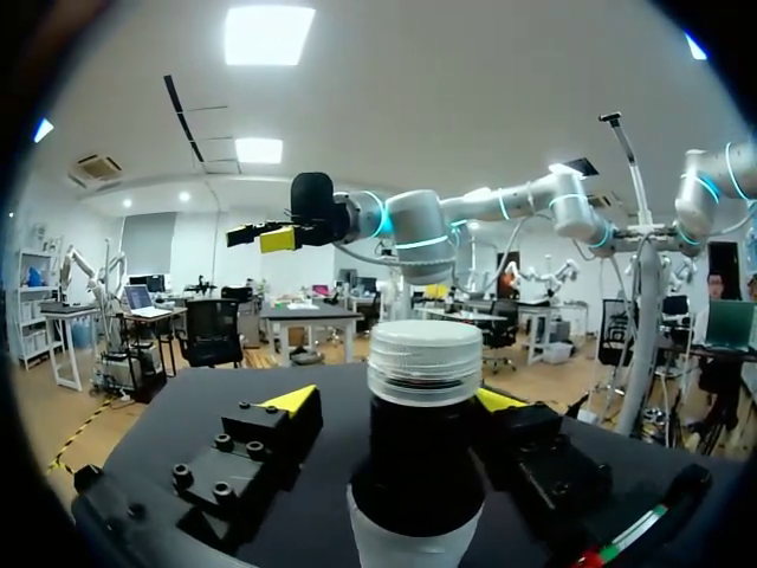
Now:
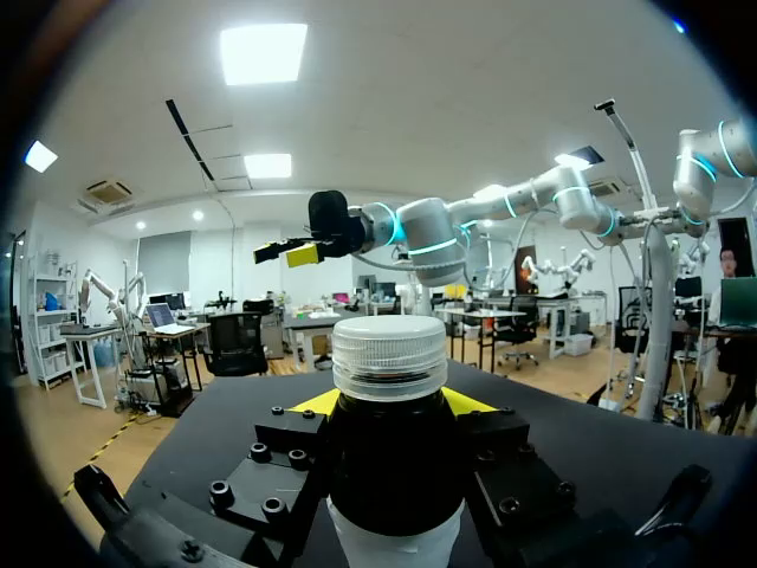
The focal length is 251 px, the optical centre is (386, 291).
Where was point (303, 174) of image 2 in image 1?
[293, 162]
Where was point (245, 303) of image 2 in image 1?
[224, 289]
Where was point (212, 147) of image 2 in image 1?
[204, 127]
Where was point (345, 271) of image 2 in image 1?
[327, 263]
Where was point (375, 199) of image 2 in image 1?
[363, 189]
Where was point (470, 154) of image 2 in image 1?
[463, 155]
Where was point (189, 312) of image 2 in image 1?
[169, 296]
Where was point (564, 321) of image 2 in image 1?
[544, 328]
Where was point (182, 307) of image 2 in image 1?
[162, 289]
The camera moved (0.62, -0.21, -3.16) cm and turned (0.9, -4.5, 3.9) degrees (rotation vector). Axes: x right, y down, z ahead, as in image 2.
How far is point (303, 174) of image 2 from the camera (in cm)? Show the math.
In image 1: (293, 162)
Lens distortion: too large to triangulate
Estimated depth ≈ 236.9 cm
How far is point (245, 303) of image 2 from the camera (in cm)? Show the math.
In image 1: (224, 289)
Lens distortion: too large to triangulate
Estimated depth ≈ 184.7 cm
